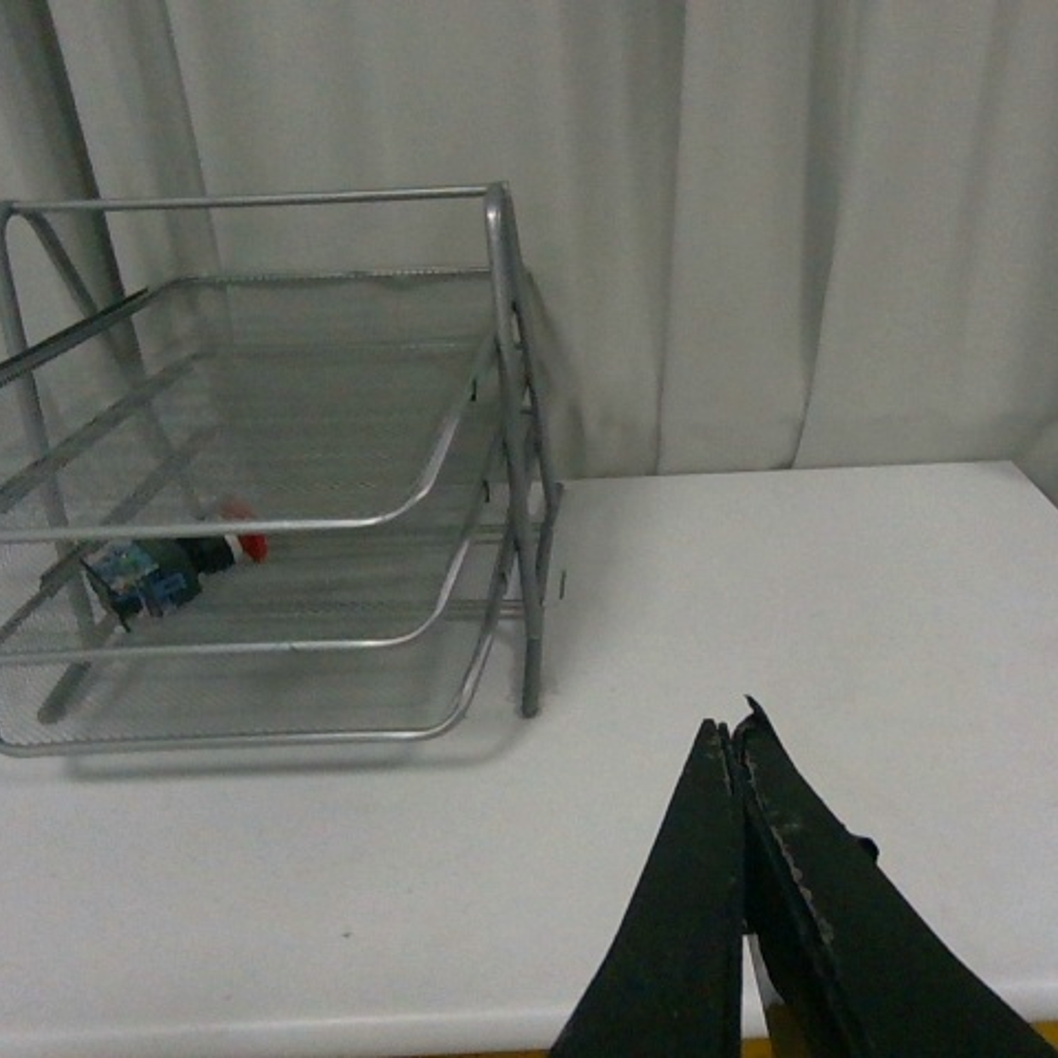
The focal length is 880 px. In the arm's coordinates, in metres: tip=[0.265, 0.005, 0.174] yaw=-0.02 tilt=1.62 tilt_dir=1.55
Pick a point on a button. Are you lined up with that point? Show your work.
Button: pixel (164, 571)
Going straight down, the gripper lands: below the picture
Offset right in the picture ~ -0.243 m
Offset up in the picture ~ 0.298 m
Picture right, in the arm's axes = (cos(yaw), sin(yaw)) = (cos(-0.02), sin(-0.02)) = (1.000, -0.020)
Picture up, in the arm's axes = (-sin(yaw), cos(yaw)) = (0.020, 1.000)
Move = offset right * picture right + offset up * picture up = -0.243 * (1.000, -0.020) + 0.298 * (0.020, 1.000) = (-0.237, 0.303) m
Goal = tip + move = (0.265, 0.005) + (-0.237, 0.303) = (0.028, 0.308) m
Length of the move = sqrt((-0.237)**2 + 0.303**2) = 0.385 m
Lined up (within 0.02 m)? 0.385 >= 0.02, so no
